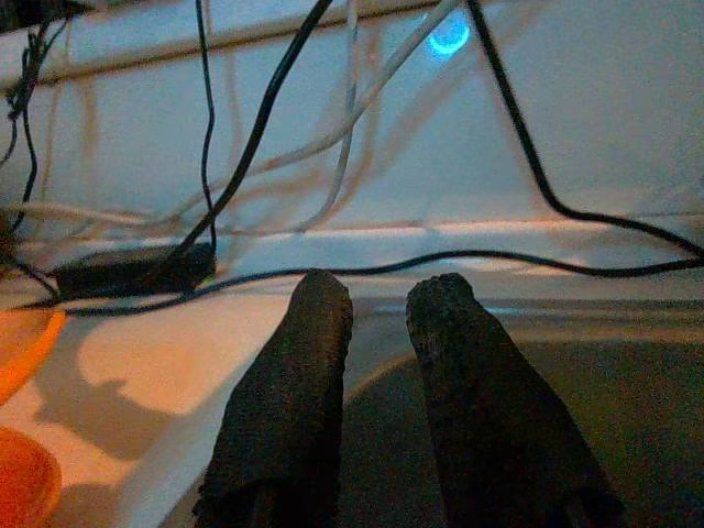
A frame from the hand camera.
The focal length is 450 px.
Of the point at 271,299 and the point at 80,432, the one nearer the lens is the point at 80,432.
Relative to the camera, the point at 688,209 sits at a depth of 284mm.
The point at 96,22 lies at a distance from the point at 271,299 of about 271mm.
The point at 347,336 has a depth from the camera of 89mm.
